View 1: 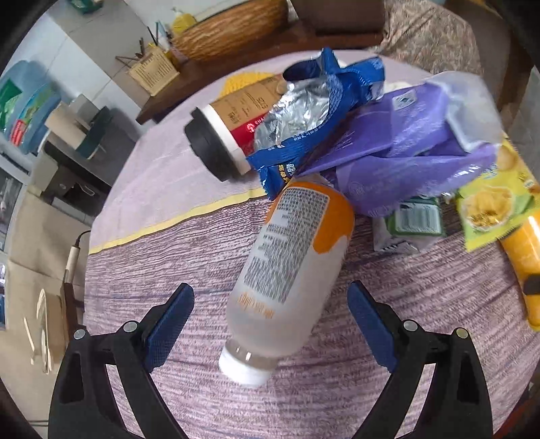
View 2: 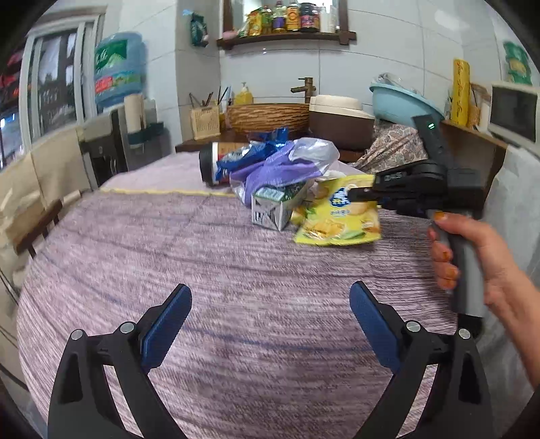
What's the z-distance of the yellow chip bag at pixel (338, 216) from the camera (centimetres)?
25.8
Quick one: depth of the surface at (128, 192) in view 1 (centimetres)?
29.8
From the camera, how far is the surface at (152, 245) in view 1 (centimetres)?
23.6
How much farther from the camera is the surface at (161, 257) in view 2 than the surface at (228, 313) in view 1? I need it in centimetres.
11.4
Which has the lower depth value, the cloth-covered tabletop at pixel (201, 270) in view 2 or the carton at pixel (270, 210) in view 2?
cloth-covered tabletop
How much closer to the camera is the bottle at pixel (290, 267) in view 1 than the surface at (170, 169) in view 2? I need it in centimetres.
36.5
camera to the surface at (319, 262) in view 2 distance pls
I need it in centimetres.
22.7
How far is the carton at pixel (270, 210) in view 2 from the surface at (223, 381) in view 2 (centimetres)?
19.9
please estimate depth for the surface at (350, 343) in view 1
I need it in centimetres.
13.1
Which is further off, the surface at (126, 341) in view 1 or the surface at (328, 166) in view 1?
surface at (328, 166) in view 1
